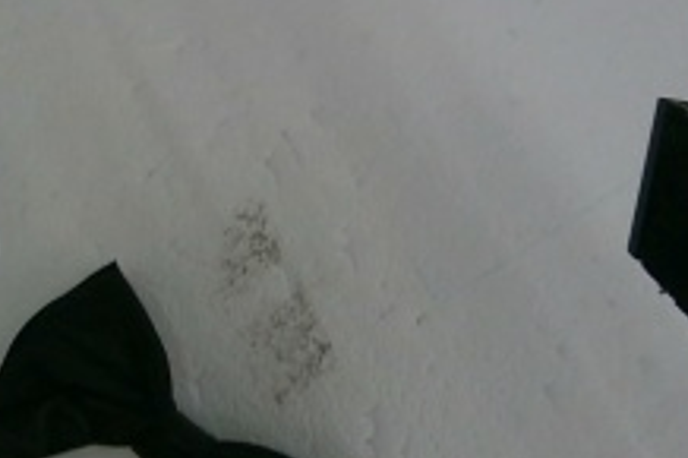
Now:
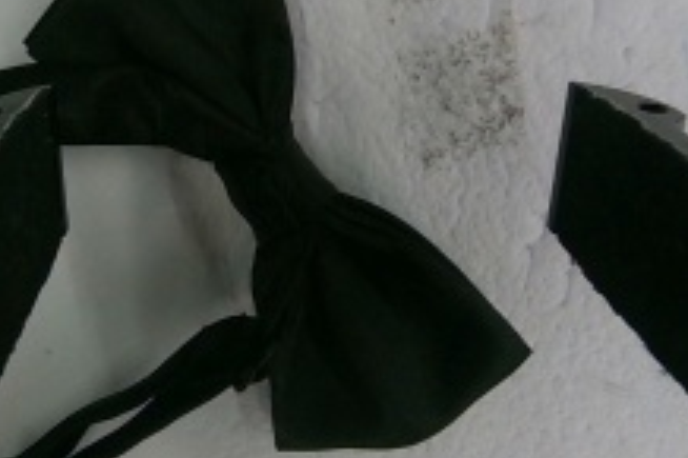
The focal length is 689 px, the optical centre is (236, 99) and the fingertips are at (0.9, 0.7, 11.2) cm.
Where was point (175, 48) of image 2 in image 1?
[88, 374]
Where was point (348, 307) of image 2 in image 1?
out of view
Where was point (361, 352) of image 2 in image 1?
out of view
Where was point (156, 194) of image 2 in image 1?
out of view
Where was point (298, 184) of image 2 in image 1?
[187, 443]
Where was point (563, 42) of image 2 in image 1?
[340, 291]
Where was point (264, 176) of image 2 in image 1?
[163, 443]
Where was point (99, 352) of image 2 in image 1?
out of view
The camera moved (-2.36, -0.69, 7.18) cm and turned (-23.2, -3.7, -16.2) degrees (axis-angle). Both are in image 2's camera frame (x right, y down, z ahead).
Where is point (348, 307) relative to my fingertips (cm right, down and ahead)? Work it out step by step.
Same point in image 1: out of view, so can't triangulate
Estimated depth ≈ 10.1 cm
Right of the camera = (x − centre x) × depth ÷ focal length = (348 − 236) × 10.1 ÷ 689 = 1.6 cm
Down from the camera = (y − centre y) × depth ÷ focal length = (307 − 99) × 10.1 ÷ 689 = 3.0 cm
Offset = (right, down, depth) − fingertips = (1.6, 3.0, 10.1) − (0.9, 0.7, 11.2) = (0.7, 2.3, -1.1) cm
Between the fingers? no
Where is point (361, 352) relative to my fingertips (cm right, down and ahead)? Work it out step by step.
Same point in image 1: out of view, so can't triangulate
Estimated depth ≈ 10.0 cm
Right of the camera = (x − centre x) × depth ÷ focal length = (361 − 236) × 10.0 ÷ 689 = 1.8 cm
Down from the camera = (y − centre y) × depth ÷ focal length = (352 − 99) × 10.0 ÷ 689 = 3.7 cm
Offset = (right, down, depth) − fingertips = (1.8, 3.7, 10.0) − (0.9, 0.7, 11.2) = (0.9, 3.0, -1.2) cm
Between the fingers? no
